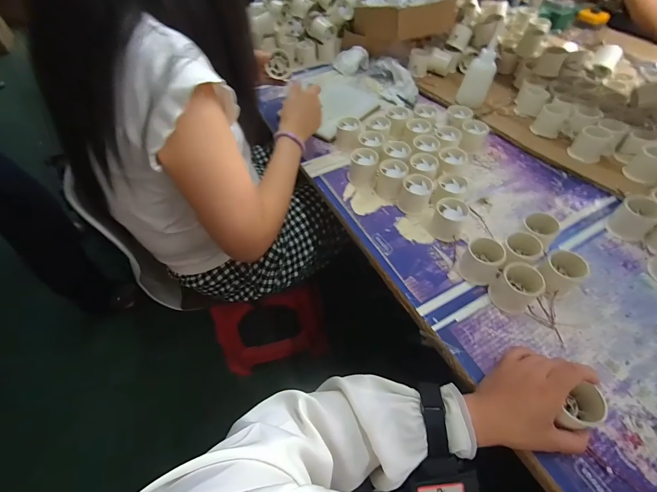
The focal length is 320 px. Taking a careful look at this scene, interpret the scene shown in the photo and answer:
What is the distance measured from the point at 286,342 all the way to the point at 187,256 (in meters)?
0.562

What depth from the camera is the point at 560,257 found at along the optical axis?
461 mm

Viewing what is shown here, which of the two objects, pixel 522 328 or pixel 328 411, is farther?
pixel 522 328

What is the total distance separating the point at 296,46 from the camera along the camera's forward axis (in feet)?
2.961

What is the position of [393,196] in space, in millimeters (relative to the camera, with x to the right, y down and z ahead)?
(120, -91, 584)

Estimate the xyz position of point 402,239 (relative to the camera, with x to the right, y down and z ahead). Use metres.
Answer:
(0.124, -0.010, 0.532)

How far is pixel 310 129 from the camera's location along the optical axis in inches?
24.25

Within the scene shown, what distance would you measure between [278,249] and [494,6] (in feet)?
3.197

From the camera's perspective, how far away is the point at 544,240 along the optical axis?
49.6 centimetres

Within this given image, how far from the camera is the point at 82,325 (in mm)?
1302

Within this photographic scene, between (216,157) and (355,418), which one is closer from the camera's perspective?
(355,418)

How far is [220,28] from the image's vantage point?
0.431 m

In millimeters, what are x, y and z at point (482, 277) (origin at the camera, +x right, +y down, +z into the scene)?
(233, 48, 481)

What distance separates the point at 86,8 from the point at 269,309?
787 mm

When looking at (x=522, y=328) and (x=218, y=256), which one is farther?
(x=218, y=256)

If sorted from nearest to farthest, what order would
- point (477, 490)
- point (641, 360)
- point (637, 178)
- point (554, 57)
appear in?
point (477, 490) < point (641, 360) < point (637, 178) < point (554, 57)

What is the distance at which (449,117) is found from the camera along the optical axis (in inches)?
27.31

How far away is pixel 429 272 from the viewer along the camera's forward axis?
494 mm

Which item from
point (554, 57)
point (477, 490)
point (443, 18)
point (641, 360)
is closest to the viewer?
point (477, 490)

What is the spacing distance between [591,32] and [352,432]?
1.372 m

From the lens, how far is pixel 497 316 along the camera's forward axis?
0.448 meters

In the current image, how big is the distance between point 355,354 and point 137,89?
0.943 m

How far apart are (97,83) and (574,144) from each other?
82.1 centimetres
